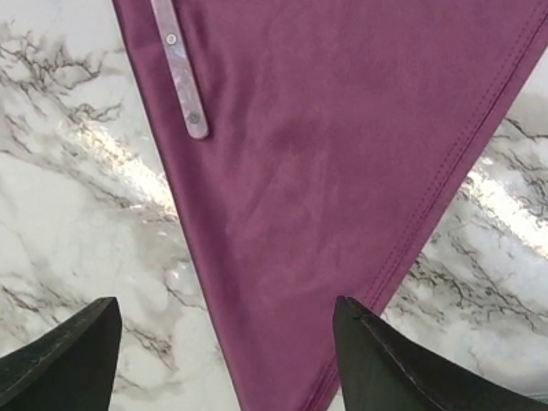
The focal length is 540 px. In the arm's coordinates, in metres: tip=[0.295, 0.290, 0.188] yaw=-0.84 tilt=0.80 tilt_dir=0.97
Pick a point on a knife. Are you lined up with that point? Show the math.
Knife: pixel (170, 29)
Where the gripper would land if it went straight down: (305, 243)
Gap right in the image ~ -0.075 m
Gap up in the image ~ 0.123 m
Image right, in the arm's axes = (cos(yaw), sin(yaw)) = (cos(-0.84), sin(-0.84)) = (0.667, -0.745)
Image up, in the arm's axes = (-sin(yaw), cos(yaw)) = (0.745, 0.667)
Move = gap right * image right + gap up * image up = -0.075 * (0.667, -0.745) + 0.123 * (0.745, 0.667) = (0.042, 0.138) m
New position = tip + move = (0.295, 0.290) + (0.042, 0.138) = (0.337, 0.428) m
Length of the move = sqrt(0.042**2 + 0.138**2) = 0.144 m
Lined up (within 0.02 m)? 0.144 >= 0.02, so no
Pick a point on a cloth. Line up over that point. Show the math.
Cloth: pixel (367, 40)
Where the gripper would land if it went straight down: (305, 243)
Gap right in the image ~ 0.034 m
Gap up in the image ~ 0.111 m
Image right, in the arm's axes = (cos(yaw), sin(yaw)) = (cos(-0.84), sin(-0.84)) = (0.667, -0.745)
Image up, in the arm's axes = (-sin(yaw), cos(yaw)) = (0.745, 0.667)
Move = gap right * image right + gap up * image up = 0.034 * (0.667, -0.745) + 0.111 * (0.745, 0.667) = (0.105, 0.049) m
New position = tip + move = (0.295, 0.290) + (0.105, 0.049) = (0.400, 0.339) m
Length of the move = sqrt(0.105**2 + 0.049**2) = 0.116 m
Lined up already (within 0.02 m)? 0.116 >= 0.02, so no
